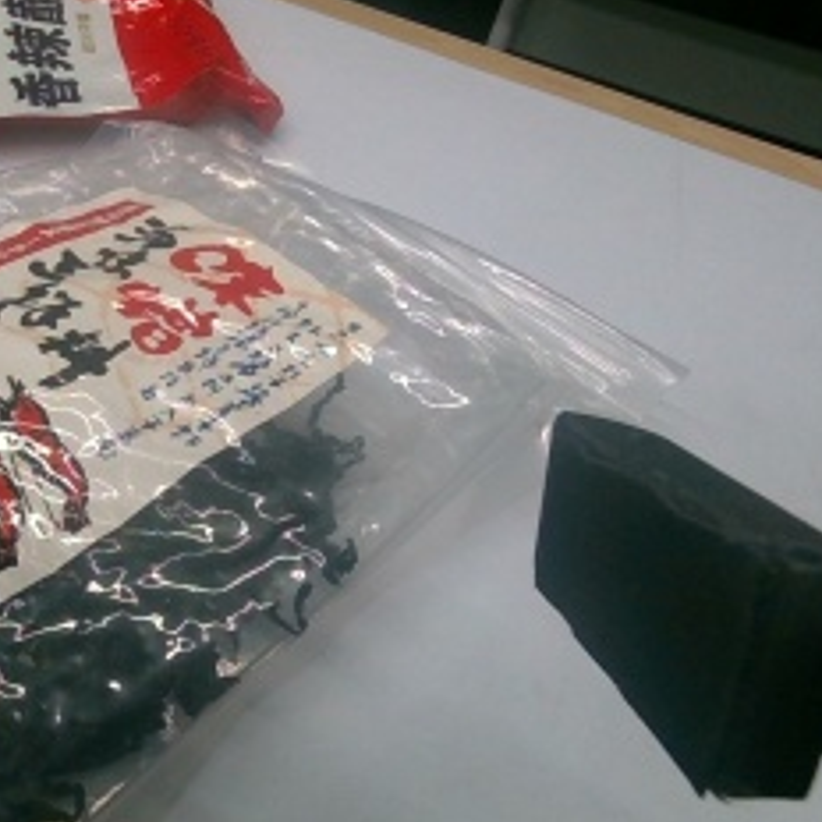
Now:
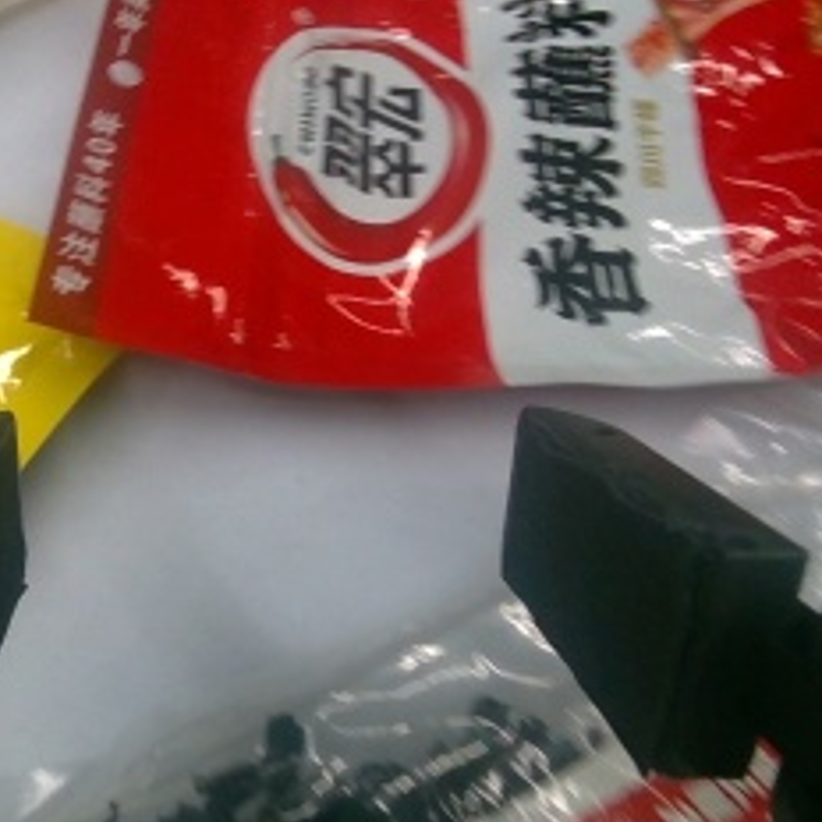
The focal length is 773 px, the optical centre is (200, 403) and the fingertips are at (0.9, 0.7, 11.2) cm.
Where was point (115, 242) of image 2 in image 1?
out of view
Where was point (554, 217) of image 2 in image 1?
[28, 63]
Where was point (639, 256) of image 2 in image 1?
[81, 82]
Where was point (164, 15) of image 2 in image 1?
out of view
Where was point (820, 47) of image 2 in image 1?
out of view
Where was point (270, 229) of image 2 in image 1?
out of view
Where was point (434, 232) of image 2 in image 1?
out of view
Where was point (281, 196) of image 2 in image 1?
out of view
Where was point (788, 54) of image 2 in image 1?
out of view
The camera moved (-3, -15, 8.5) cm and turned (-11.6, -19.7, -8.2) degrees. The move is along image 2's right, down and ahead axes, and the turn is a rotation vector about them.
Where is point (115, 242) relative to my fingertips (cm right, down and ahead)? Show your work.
Same point in image 1: out of view, so can't triangulate
Depth ≈ 17.1 cm
Right of the camera = (x - centre x) × depth / focal length = (115 - 200) × 17.1 / 773 = -1.9 cm
Down from the camera = (y - centre y) × depth / focal length = (242 - 403) × 17.1 / 773 = -3.6 cm
From the fingertips = (right, down, depth) - fingertips = (-1.9, -3.6, 17.1) - (0.9, 0.7, 11.2) = (-2.8, -4.3, 5.9) cm
If I closed now, would that point be between the fingertips? no
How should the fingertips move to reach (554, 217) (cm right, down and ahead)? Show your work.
Same point in image 1: (28, 63)
Lens distortion: small
Without the rotation = (28, 63) rotated by (11.6, 19.7, 8.2) degrees = (361, -147)
Shift in y = -147 - 217 = -364 px
Pixels from centre = -147 - 403 = -550 px
Depth = (focal length × move down - pixels from centre × move ahead) / shift = (773 × (-15) - (-550) × 8.5) / (-364) = (-11595 - (-4675)) / (-364) = -6920 / (-364) = 19.0 cm
Right of the camera = (x - centre x) × depth / focal length = (554 - 200) × 19.0 / 773 = 8.7 cm
Down from the camera = (y - centre y) × depth / focal length = (217 - 403) × 19.0 / 773 = -4.6 cm
From the fingertips = (right, down, depth) - fingertips = (8.7, -4.6, 19.0) - (0.9, 0.7, 11.2) = (7.8, -5.3, 7.8) cm
If I closed now, would that point be between the fingertips? no
